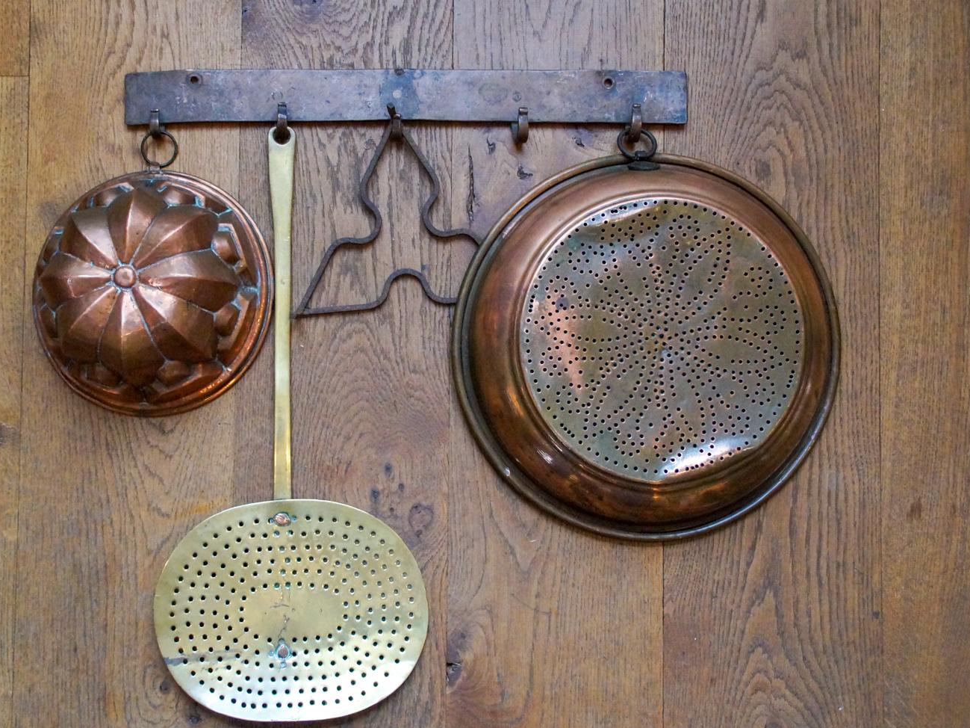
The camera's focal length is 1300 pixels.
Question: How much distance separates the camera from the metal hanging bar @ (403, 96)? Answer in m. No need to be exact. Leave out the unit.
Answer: 1.25

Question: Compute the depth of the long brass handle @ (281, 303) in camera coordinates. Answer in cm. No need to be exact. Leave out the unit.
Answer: 124

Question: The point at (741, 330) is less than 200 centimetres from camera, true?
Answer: yes

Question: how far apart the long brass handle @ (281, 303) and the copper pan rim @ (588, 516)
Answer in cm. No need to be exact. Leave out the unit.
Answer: 36

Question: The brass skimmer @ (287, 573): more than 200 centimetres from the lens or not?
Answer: no

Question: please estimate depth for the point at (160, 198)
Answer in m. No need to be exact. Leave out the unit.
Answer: 1.21

